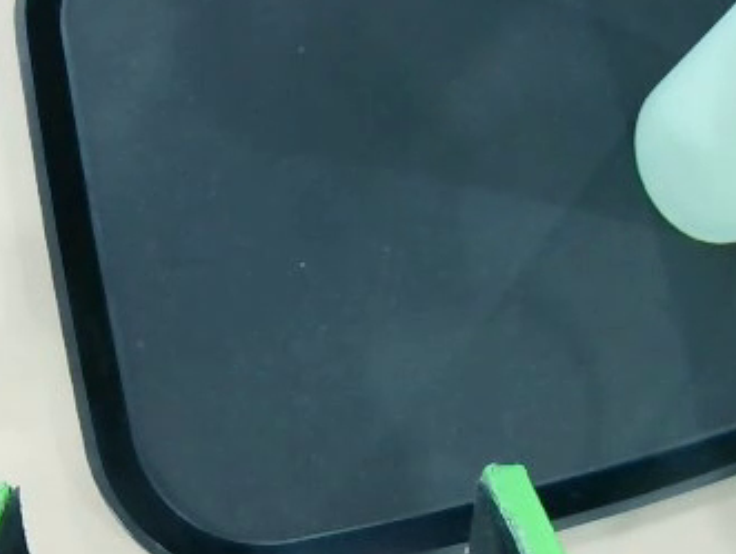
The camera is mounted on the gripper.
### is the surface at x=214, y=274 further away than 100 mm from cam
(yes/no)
yes

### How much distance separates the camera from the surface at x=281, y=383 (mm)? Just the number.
269

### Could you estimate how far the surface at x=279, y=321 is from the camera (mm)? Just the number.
271

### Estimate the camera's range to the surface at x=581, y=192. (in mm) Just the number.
283

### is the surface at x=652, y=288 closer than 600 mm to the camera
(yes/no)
yes

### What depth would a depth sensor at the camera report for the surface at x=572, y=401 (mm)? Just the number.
276

